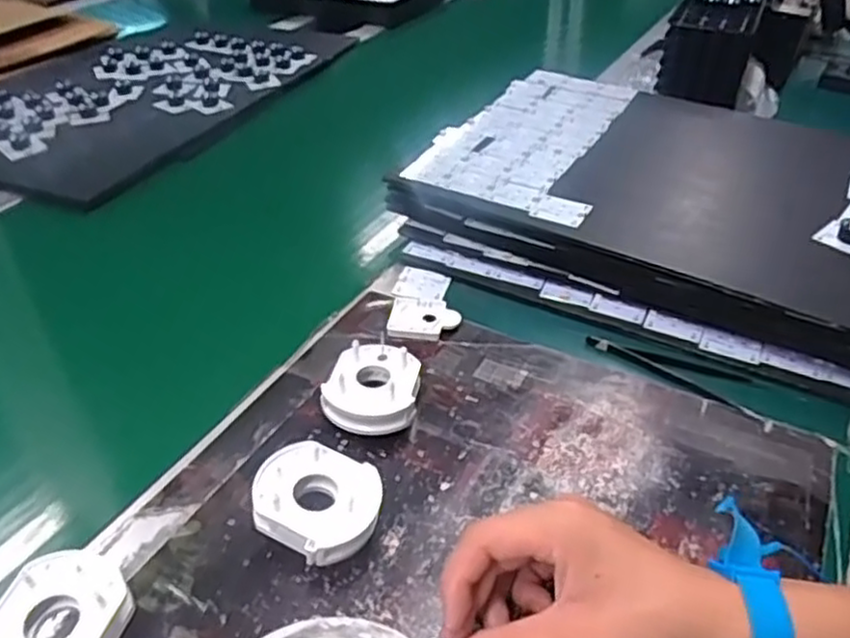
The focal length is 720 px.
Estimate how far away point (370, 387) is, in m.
0.48
